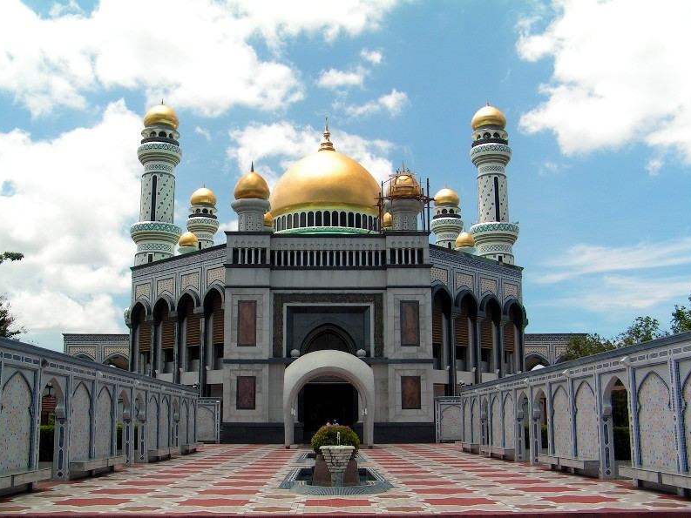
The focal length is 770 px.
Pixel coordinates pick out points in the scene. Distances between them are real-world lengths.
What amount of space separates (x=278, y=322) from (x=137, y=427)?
1108cm

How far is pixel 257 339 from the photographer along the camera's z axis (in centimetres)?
3064

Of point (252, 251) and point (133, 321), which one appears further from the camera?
point (133, 321)

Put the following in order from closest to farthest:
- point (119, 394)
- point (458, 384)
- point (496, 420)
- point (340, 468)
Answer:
point (340, 468) < point (119, 394) < point (496, 420) < point (458, 384)

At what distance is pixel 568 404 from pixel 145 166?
110 ft

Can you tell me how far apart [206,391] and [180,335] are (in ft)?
12.4

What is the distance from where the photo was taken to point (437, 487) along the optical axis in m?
13.3

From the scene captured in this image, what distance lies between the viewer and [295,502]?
11.1 m

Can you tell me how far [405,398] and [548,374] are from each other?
42.8 feet

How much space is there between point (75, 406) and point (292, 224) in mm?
22865

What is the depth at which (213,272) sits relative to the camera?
36.1 m

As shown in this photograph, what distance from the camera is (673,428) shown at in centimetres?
1179

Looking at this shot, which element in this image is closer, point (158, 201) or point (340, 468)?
point (340, 468)

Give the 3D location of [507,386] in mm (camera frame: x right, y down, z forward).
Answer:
(4364, 3426, 20669)

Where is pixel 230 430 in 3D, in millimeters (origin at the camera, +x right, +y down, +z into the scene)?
(-4450, 6642, 29706)

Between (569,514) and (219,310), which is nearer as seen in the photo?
(569,514)

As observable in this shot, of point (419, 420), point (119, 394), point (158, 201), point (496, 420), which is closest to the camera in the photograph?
point (119, 394)

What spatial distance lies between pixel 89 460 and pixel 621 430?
515 inches

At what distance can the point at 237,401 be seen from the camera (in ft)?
98.5

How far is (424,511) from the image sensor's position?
33.1 ft

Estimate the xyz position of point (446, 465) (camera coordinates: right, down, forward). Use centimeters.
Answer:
(244, 498, 1853)

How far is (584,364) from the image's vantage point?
15357mm

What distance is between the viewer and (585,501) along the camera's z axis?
11.1 metres
